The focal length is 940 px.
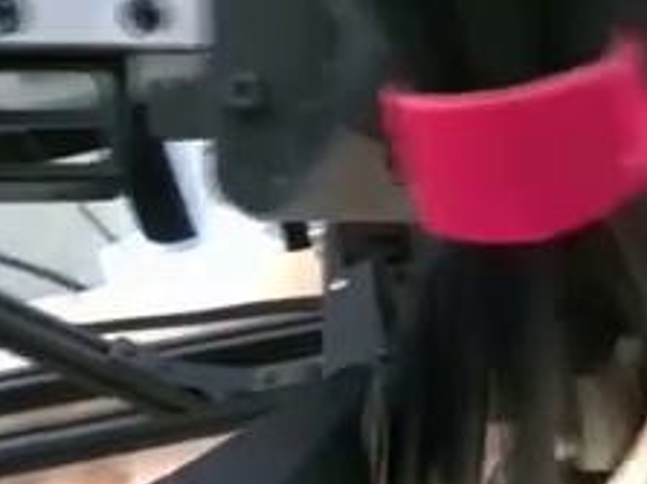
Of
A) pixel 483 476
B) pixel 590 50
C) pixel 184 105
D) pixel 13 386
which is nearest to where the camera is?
pixel 590 50

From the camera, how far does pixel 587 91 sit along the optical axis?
76 mm

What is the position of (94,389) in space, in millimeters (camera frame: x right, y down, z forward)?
(-116, 78, 527)

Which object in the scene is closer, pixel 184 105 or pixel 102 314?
pixel 184 105

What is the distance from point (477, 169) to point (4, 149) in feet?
0.333

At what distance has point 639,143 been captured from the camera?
0.262ft

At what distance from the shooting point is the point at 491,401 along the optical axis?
0.312ft

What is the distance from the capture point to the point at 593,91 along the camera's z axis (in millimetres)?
76

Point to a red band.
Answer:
(514,149)

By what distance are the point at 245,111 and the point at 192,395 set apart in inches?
16.39

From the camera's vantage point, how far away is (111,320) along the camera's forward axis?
2.018ft

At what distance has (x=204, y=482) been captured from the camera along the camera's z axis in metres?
0.077

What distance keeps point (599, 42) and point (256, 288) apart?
1.883ft

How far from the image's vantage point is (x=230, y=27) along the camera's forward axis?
13.1 cm

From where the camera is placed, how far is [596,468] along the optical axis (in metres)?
0.100

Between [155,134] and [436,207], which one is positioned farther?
[155,134]

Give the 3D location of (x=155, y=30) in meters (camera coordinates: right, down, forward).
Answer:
(-0.025, -0.032, 0.152)
